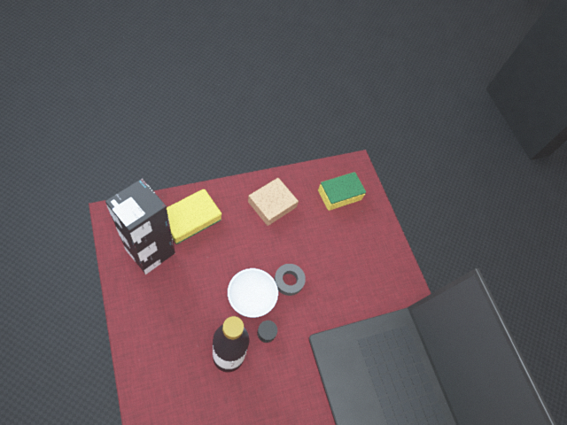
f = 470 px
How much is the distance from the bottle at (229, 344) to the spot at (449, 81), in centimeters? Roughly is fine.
205cm.
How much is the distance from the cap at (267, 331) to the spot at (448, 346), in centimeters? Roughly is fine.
34cm.
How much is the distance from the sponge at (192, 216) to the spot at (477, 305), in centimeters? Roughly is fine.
57cm.
